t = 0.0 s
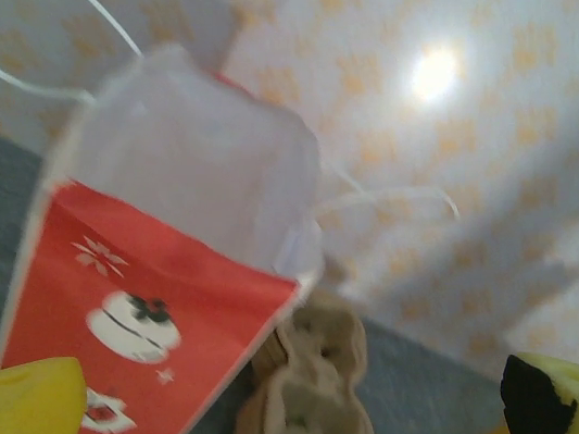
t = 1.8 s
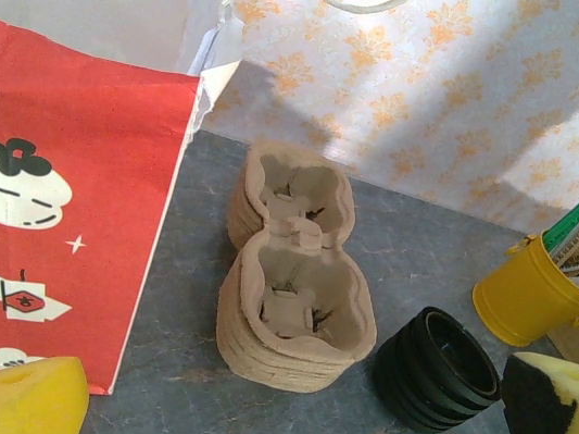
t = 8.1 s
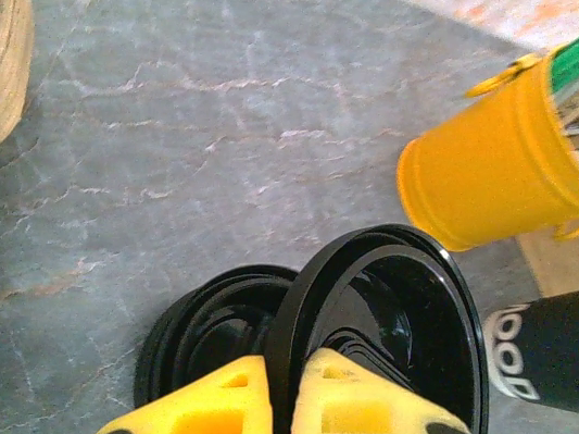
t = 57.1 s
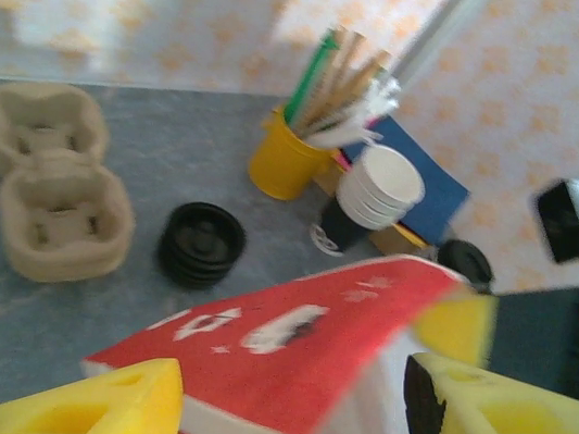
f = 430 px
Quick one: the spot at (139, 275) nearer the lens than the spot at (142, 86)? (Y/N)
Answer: Y.
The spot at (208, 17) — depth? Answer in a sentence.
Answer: The range from the camera to the spot at (208, 17) is 62.3 cm.
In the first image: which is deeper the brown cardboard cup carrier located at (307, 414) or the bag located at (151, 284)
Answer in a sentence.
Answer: Of the brown cardboard cup carrier located at (307, 414) and the bag located at (151, 284), the camera is farther from the brown cardboard cup carrier.
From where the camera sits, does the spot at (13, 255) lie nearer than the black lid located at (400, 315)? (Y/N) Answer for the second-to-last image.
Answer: N.
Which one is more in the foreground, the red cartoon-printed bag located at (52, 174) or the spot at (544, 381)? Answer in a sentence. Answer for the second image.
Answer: Of the red cartoon-printed bag located at (52, 174) and the spot at (544, 381), the lower depth value goes to the spot at (544, 381).
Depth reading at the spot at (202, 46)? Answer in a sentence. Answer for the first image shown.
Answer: Looking through the camera, the spot at (202, 46) is about 48.3 cm away.
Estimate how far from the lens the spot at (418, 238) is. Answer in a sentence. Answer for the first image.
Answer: The scene depth at the spot at (418, 238) is 60.9 cm.
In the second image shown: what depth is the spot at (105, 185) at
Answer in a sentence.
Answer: From the lens, the spot at (105, 185) is about 15.4 cm away.
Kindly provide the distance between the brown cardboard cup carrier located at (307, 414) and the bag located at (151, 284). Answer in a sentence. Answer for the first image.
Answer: The Euclidean distance from the brown cardboard cup carrier located at (307, 414) to the bag located at (151, 284) measures 26.0 cm.
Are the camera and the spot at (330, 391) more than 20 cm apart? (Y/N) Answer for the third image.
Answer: N.
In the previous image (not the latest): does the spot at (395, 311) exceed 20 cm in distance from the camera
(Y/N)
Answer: N.
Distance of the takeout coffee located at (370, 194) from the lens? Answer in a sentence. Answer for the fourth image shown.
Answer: The takeout coffee located at (370, 194) lies at roughly 51.2 cm from the camera.
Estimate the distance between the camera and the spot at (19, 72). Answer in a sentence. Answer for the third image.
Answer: The distance between the lens and the spot at (19, 72) is 14.7 cm.
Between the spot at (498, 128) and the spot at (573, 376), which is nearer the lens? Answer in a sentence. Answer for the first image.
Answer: Of the spot at (573, 376) and the spot at (498, 128), the shallower in depth is the spot at (573, 376).
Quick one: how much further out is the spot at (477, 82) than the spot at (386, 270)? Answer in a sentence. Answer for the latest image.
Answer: From the viewpoint, the spot at (477, 82) is farther than the spot at (386, 270) by approximately 60.4 cm.
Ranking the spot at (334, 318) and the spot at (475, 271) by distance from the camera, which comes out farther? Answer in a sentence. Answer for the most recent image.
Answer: Looking at the spot at (334, 318) and the spot at (475, 271), the one further back is the spot at (475, 271).
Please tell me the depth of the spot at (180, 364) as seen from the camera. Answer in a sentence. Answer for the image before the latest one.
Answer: The spot at (180, 364) has a depth from the camera of 14.7 cm.
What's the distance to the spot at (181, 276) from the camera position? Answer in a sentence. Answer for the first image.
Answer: The distance from the camera to the spot at (181, 276) comes out to 17.8 cm.
